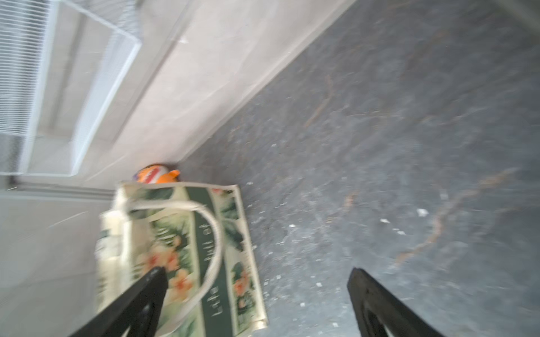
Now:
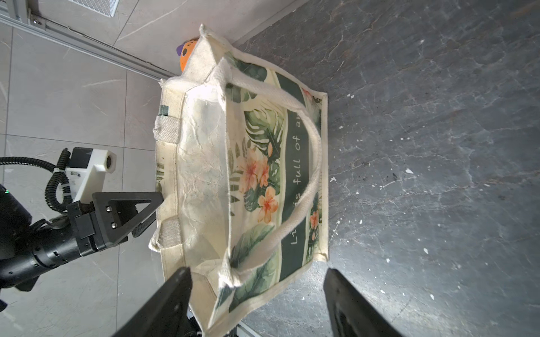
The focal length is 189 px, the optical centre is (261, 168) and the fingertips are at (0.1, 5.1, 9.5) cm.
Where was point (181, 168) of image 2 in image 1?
[124, 275]
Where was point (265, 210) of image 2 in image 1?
[178, 289]
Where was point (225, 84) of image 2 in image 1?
[129, 211]
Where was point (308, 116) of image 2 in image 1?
[206, 209]
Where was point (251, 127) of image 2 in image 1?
[157, 230]
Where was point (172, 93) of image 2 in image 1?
[110, 220]
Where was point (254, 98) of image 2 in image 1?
[162, 210]
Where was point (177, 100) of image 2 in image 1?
[116, 222]
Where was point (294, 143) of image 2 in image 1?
[202, 230]
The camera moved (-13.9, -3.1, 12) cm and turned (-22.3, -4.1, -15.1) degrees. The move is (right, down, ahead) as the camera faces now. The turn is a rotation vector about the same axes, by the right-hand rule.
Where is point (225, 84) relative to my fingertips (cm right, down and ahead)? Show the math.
In image 1: (129, 211)
Lens distortion: small
With the camera's turn undone = (129, 211) rotated by (22.3, 4.1, 15.1) degrees = (149, 103)
Shift in x = 149 - 225 = -76 px
Pixels from centre = 149 - 261 = -112 px
Depth = (focal length * move right - pixels from centre * move ahead) / shift = (189 * (-13.9) - (-112) * 12) / (-76) = (-2627.1 - (-1344)) / (-76) = -1283.1 / (-76) = 16.9 cm
Right of the camera ≈ -3.2 cm
Down from the camera ≈ -7.1 cm
Offset = (right, down, depth) - fingertips = (-3.2, -7.1, 16.9) - (0.1, 5.1, 9.5) = (-3.3, -12.2, 7.4) cm
Would closing now pinch that exact spot? no
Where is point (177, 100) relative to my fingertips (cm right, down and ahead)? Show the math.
In image 1: (116, 222)
Lens distortion: small
With the camera's turn undone = (116, 222) rotated by (22.3, 4.1, 15.1) degrees = (137, 111)
Shift in x = 137 - 177 = -40 px
Pixels from centre = 137 - 261 = -124 px
Depth = (focal length * move right - pixels from centre * move ahead) / shift = (189 * (-13.9) - (-124) * 12) / (-40) = (-2627.1 - (-1488)) / (-40) = -1139.1 / (-40) = 28.5 cm
Right of the camera ≈ -12.6 cm
Down from the camera ≈ -9.6 cm
Offset = (right, down, depth) - fingertips = (-12.6, -9.6, 28.5) - (0.1, 5.1, 9.5) = (-12.7, -14.7, 19.0) cm
Would closing now pinch that exact spot? no
